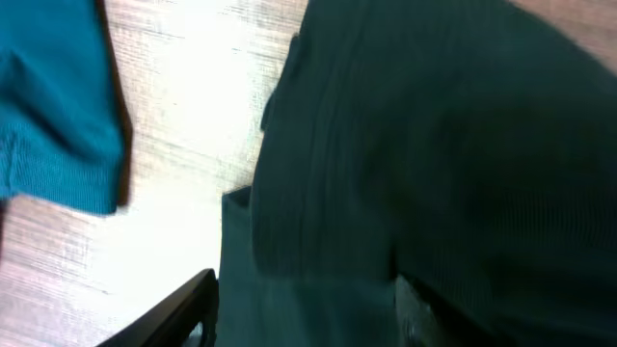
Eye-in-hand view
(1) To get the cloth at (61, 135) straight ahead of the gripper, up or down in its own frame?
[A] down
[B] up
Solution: [B] up
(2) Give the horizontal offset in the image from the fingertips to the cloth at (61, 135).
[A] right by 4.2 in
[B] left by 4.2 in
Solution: [B] left by 4.2 in
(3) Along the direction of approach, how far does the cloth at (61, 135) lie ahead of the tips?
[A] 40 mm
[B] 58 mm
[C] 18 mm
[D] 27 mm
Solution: [B] 58 mm
